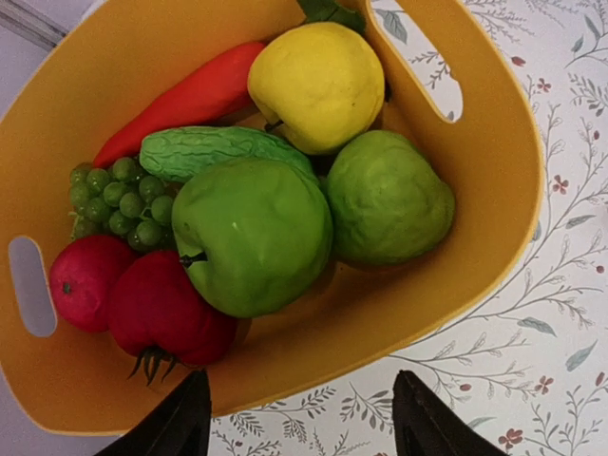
How far are the tips of the gripper jaws from the yellow tub at (494, 209)?
a. 9 cm
b. 4 cm
Answer: a.
Which vertical adjustment, up or down in the camera picture, aims the jaws straight at the toy food at (252, 233)?
a. up
b. down
Answer: a.
The gripper needs to line up with the toy food at (252, 233); what side-to-side move does that take? Round it.
Answer: Left: 2 cm.
What forward distance along the tool axis separates the fingertips from the toy food at (252, 233)?
a. 5 cm
b. 2 cm
Answer: a.
